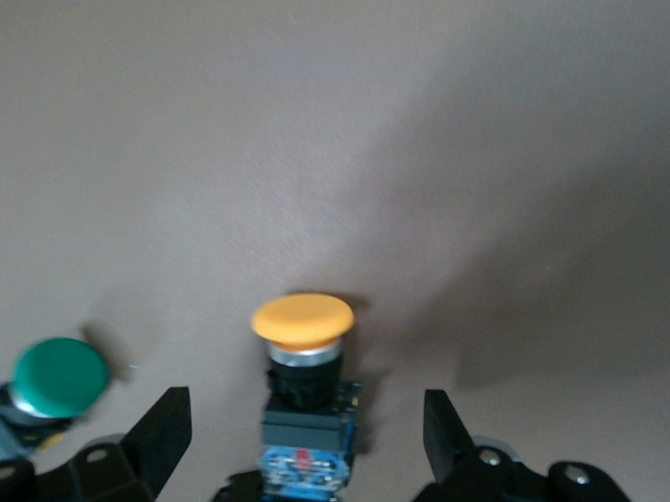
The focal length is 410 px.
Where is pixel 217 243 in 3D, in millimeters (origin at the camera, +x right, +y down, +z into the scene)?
(-55, -4, 185)

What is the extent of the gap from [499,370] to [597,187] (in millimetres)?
81

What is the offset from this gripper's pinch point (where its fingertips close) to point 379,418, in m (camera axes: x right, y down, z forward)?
(0.030, 0.015, 0.018)

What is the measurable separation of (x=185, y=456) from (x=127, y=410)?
0.04 metres

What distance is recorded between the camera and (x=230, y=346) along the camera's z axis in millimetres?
192

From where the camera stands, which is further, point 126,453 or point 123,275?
point 123,275

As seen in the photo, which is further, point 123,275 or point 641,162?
point 123,275

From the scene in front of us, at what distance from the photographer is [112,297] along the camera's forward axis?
0.660ft

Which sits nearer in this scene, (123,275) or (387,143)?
(387,143)

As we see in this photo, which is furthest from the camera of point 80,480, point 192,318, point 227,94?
point 192,318

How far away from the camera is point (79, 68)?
185mm

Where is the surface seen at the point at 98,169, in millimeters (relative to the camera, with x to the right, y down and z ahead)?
(-114, -39, 192)

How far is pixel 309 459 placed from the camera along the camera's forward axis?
0.16m

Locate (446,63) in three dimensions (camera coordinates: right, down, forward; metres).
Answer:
(0.042, -0.073, 0.154)

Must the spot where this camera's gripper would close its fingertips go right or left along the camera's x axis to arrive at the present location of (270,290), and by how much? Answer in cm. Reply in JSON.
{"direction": "left", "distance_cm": 1.9}

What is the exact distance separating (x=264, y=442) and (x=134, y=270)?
10.3 cm

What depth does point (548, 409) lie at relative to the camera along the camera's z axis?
0.17 m

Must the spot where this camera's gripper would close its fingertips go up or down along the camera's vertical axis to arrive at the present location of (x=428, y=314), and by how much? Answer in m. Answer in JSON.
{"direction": "up", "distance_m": 0.034}

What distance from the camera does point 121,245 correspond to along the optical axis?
19.5 cm

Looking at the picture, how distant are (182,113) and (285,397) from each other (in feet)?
0.43

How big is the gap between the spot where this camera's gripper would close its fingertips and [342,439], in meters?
0.02

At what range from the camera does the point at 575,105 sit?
0.483 feet

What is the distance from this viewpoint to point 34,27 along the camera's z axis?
187mm

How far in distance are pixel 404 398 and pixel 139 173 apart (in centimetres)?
15.9

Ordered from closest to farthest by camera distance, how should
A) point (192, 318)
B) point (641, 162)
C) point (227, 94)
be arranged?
point (641, 162), point (227, 94), point (192, 318)

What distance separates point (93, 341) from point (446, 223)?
18.4 cm

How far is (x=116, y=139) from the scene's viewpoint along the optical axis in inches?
7.37
